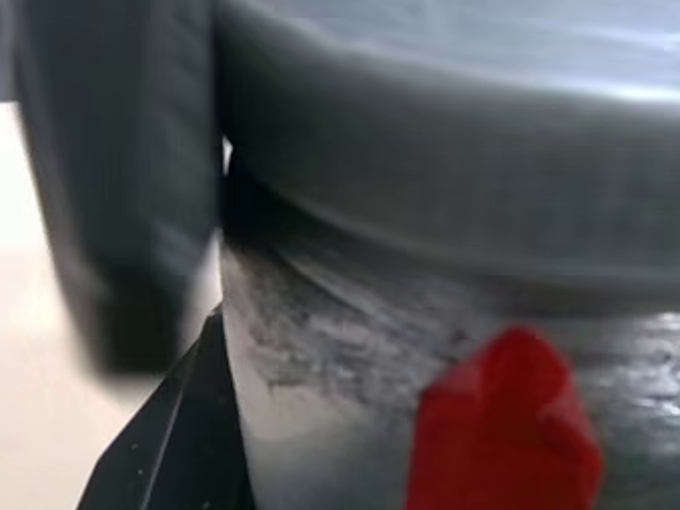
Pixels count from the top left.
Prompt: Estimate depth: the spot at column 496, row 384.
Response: 0.056 m

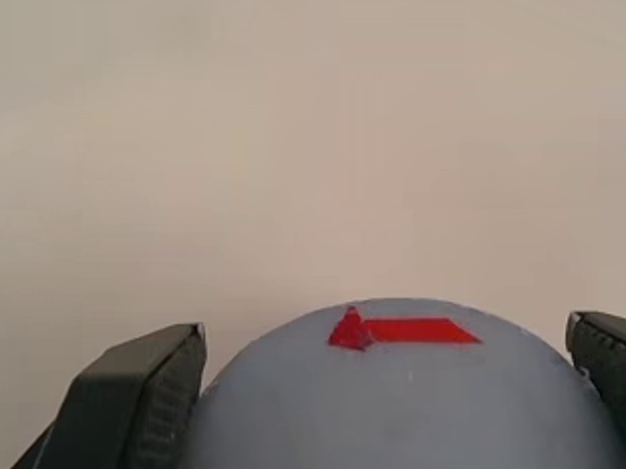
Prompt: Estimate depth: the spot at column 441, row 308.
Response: 0.095 m

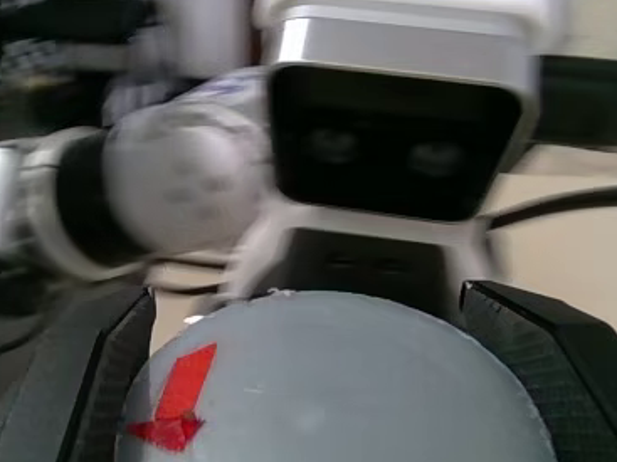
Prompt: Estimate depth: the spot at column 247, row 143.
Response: 0.242 m

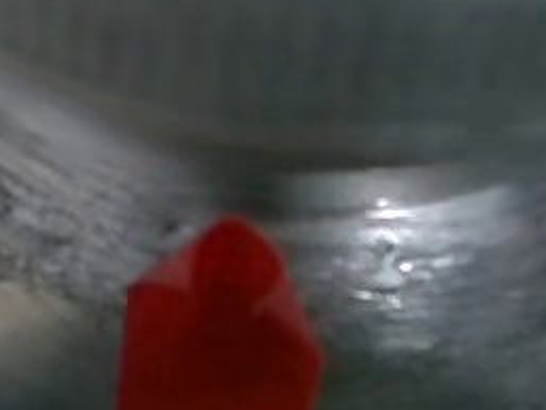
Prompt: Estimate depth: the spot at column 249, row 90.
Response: 0.053 m

